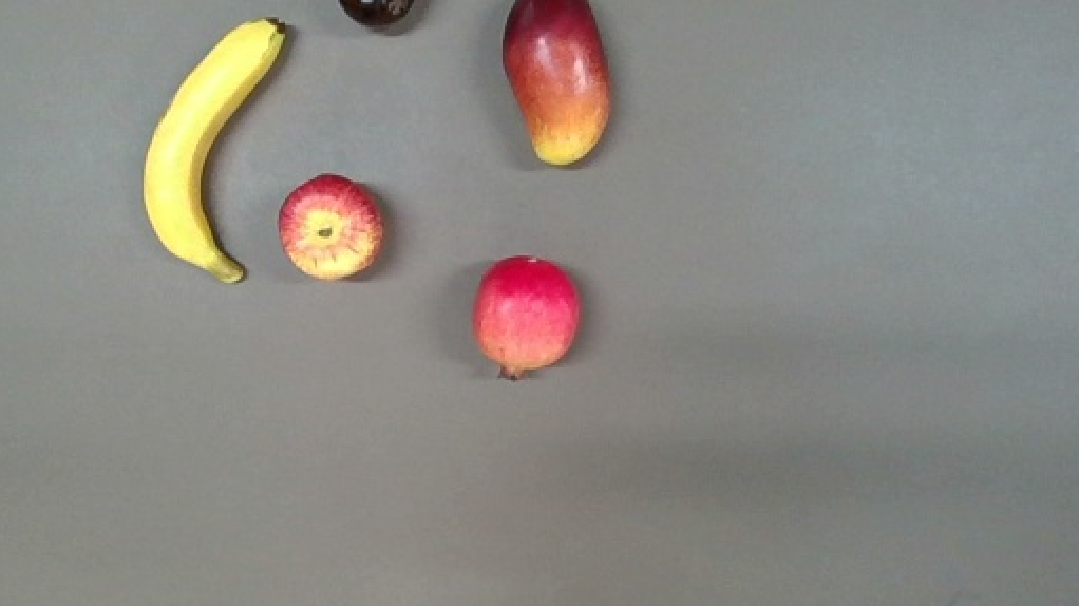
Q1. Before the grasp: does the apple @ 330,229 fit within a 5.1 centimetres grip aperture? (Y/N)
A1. N.

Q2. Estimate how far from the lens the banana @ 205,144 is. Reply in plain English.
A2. The distance from the camera to the banana @ 205,144 is 59.0 centimetres.

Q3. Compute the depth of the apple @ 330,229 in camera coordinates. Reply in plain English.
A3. In this image, the depth of the apple @ 330,229 is roughly 55.9 centimetres.

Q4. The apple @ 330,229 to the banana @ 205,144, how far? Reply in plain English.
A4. Between the apple @ 330,229 and the banana @ 205,144, the distance is 12.0 centimetres.

